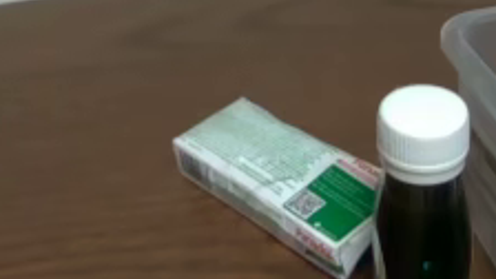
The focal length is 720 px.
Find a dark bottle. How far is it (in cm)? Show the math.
Pixel: (424, 120)
Endpoints: (375, 233), (470, 233)
Apparent size = 470 - 375 = 95 px
Physical size: about 3.2 cm
Distance from the camera = focal length * physical size / apparent size = 720 * 3.2 / 95 = 24.3 cm
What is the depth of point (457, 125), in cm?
22.8
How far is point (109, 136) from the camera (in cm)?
43.0
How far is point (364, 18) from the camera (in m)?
0.527
